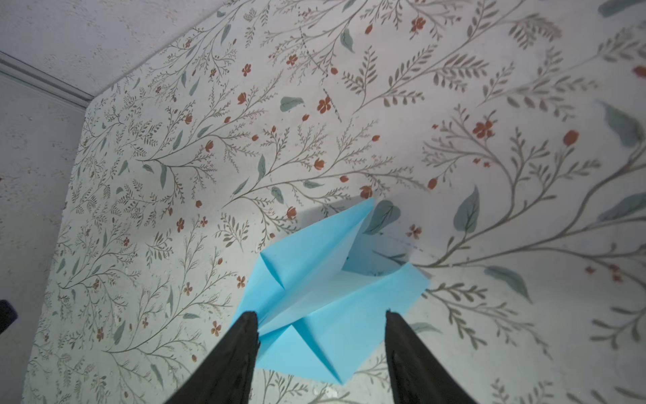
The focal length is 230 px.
Tell which is farther away: the spot at pixel (577, 243) or the spot at pixel (202, 314).
A. the spot at pixel (202, 314)
B. the spot at pixel (577, 243)
A
Judging from the image, how far is the spot at pixel (73, 241) from the spot at pixel (360, 300)?
A. 55.7cm
B. 36.3cm
C. 23.6cm
D. 85.6cm
A
Let me know the depth of the spot at pixel (147, 33).
A. 167.3cm
B. 86.1cm
C. 324.9cm
D. 44.3cm
D
Depth reading at the spot at pixel (114, 109)?
A. 67.2cm
B. 97.2cm
C. 46.5cm
C
Which one is more distant from the lens: the spot at pixel (243, 156) or the spot at pixel (360, 300)?
A. the spot at pixel (360, 300)
B. the spot at pixel (243, 156)
B
how far the spot at pixel (577, 243) from the spot at pixel (147, 33)
A. 115.4cm
B. 22.5cm
C. 38.8cm
D. 66.9cm
D
Now find how far the spot at pixel (202, 314) is from the spot at pixel (243, 156).
A. 17.5cm
B. 36.9cm
A
